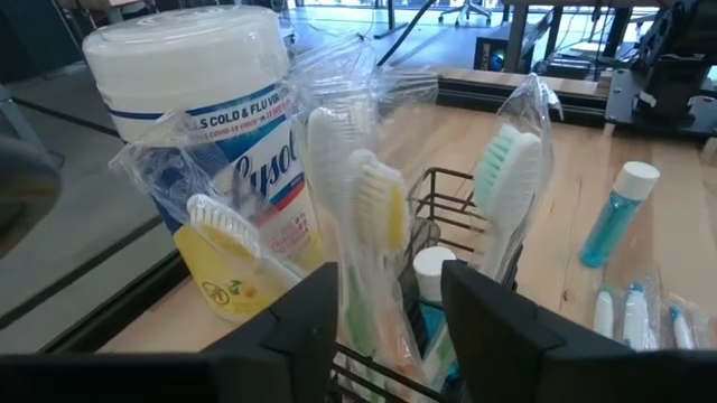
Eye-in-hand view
Q1. Would the small bottle @ (639, 177) survive a crop that discards everything to the right of the gripper?
A1. no

Q2. Making a two-panel strip of the toothbrush @ (509, 166) and the small bottle @ (639, 177) arranged as they are in the photo, which panel goes on the right, the toothbrush @ (509, 166) or the small bottle @ (639, 177)?
A2. the small bottle

Q3. Which way must the camera pan, left or right, for the toothbrush @ (509, 166) to arrive at the middle of the frame?
A3. right

Q4. Which would a tape measure from the camera show a bigger reading for, the small bottle @ (639, 177) or the toothbrush @ (509, 166)?
A4. the small bottle

Q5. If an ultrasonic sensor beside the lens pinged both, which echo would return last: the toothbrush @ (509, 166) or the small bottle @ (639, 177)?
A5. the small bottle

